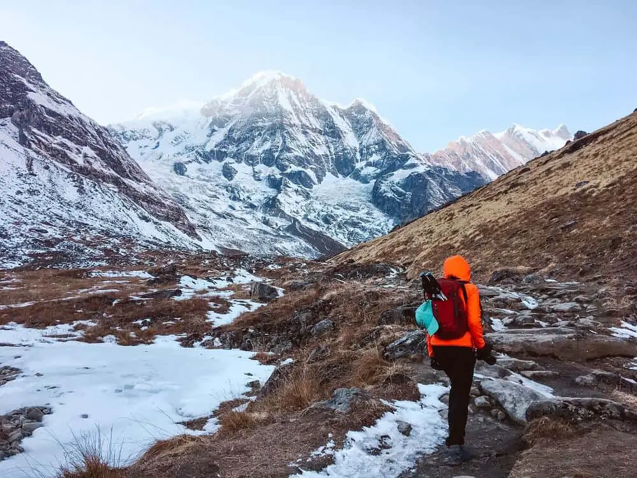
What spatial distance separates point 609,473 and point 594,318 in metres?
8.09

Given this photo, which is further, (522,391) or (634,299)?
(634,299)

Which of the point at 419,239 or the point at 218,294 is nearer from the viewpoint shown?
the point at 218,294

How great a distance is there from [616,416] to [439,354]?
8.14 feet

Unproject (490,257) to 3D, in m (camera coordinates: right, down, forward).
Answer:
(11.16, 1.18, 24.48)

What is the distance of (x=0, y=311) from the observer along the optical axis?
68.3 feet

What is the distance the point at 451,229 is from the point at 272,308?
976 inches

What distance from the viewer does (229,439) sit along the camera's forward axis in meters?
5.13

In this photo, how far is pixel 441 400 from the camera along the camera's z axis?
19.8 ft

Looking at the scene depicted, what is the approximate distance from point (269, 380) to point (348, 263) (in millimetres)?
33536

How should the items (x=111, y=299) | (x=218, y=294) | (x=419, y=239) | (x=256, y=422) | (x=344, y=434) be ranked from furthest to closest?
(x=419, y=239) → (x=218, y=294) → (x=111, y=299) → (x=256, y=422) → (x=344, y=434)

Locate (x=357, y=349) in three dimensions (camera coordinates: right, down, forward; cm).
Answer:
(96, 270, 919)

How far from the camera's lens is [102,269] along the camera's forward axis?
170ft

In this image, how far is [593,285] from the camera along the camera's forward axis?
1364cm

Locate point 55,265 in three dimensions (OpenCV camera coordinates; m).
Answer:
(-50.60, 5.08, 72.38)

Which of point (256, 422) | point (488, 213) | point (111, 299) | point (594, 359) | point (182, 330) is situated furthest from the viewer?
point (488, 213)

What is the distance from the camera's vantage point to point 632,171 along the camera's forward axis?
76.8ft

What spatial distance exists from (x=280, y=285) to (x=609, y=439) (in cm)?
3053

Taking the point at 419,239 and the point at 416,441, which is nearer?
the point at 416,441

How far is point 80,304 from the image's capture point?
890 inches

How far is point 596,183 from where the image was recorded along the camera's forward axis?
25625 millimetres

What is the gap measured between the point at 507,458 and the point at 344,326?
309 inches

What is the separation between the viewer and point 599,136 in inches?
1583
